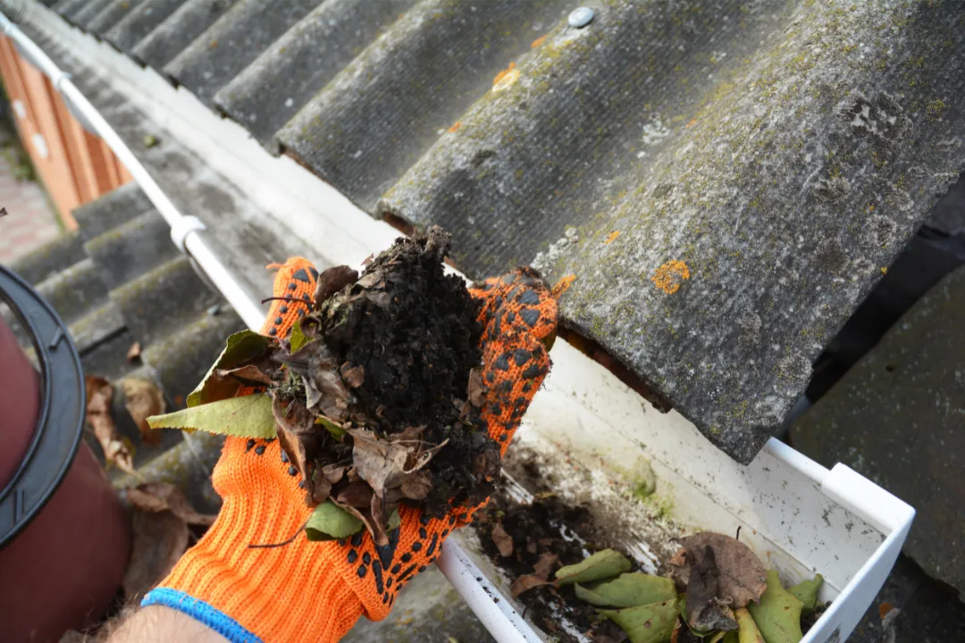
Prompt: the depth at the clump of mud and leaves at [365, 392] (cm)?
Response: 35.7 cm

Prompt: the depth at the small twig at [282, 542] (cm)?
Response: 39.0 cm

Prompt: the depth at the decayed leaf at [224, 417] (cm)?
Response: 39.2 cm

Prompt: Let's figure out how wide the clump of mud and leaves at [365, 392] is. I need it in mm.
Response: 143 mm

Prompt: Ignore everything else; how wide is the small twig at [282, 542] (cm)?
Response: 0.2 cm

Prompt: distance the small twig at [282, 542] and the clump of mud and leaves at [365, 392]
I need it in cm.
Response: 8.9 cm

